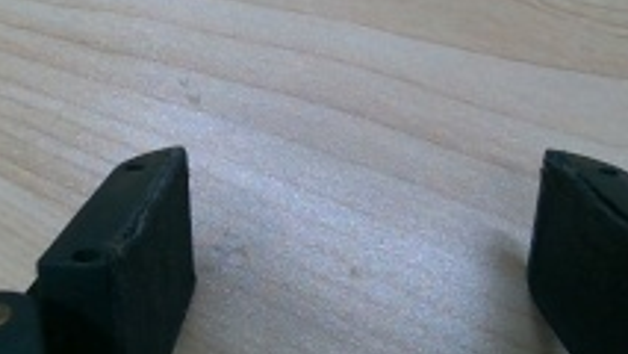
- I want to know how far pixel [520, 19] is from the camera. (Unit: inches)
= 5.3
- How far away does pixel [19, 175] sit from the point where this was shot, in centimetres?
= 11.6
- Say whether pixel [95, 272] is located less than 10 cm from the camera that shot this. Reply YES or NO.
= YES
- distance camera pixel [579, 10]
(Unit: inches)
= 5.4
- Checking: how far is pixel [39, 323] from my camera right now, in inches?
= 2.5
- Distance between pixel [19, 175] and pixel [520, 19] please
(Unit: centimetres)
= 10.5
